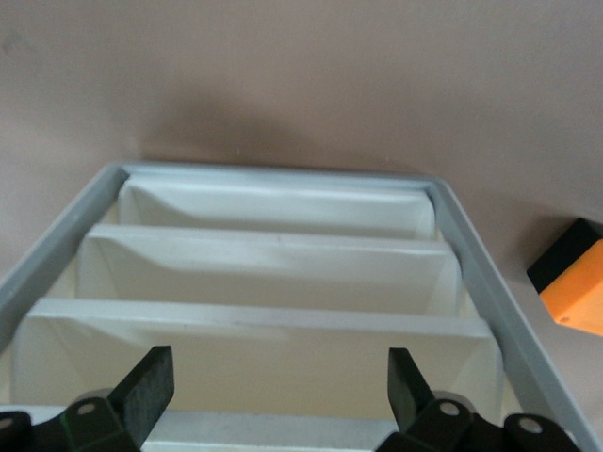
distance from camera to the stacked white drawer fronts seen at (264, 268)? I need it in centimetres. Around 26.0cm.
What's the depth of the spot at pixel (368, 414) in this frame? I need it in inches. Around 9.0in.
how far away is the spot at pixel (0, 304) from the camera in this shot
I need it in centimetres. Around 18.7cm.
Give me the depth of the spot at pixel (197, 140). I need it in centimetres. Around 30.3cm.
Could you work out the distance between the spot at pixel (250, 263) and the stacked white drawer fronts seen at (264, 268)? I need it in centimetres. Around 1.1cm.
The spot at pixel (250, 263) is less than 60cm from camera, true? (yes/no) Yes.
